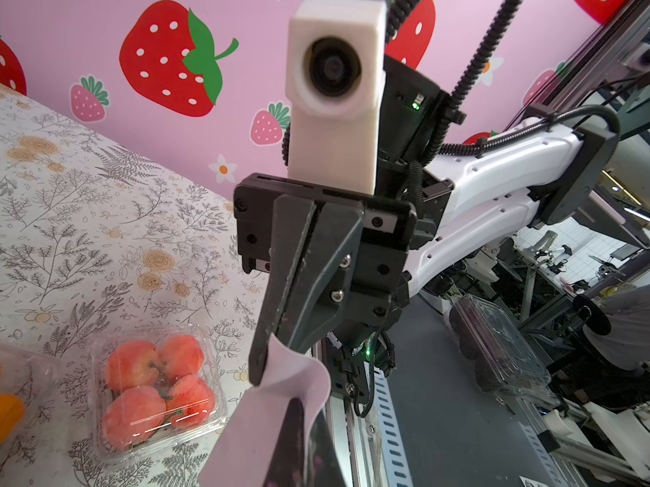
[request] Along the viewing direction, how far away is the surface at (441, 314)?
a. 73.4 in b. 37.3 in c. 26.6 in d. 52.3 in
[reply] c.
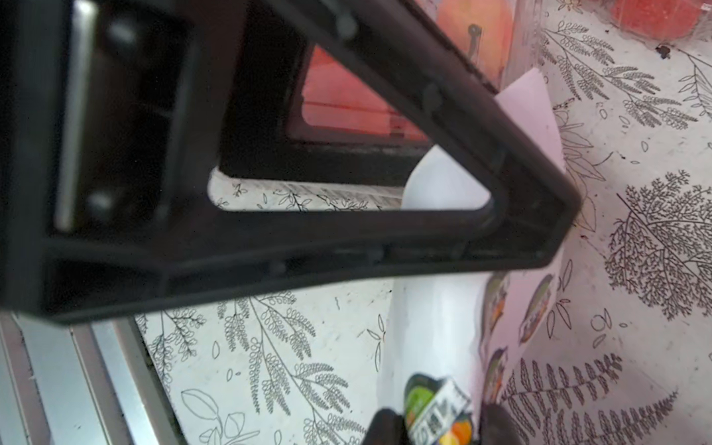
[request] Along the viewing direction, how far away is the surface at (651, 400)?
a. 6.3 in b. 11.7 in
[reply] a.
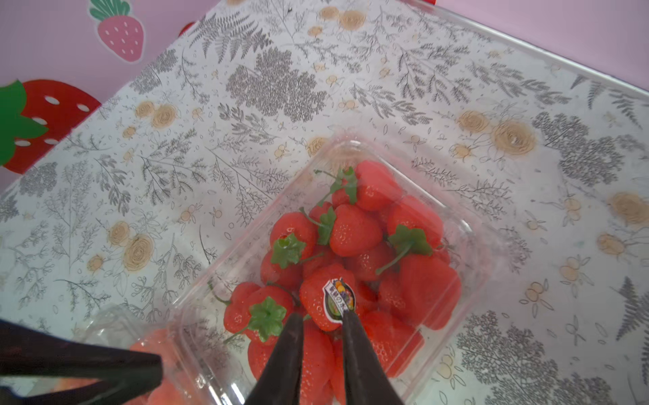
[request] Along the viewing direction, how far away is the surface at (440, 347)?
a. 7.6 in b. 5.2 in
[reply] a.
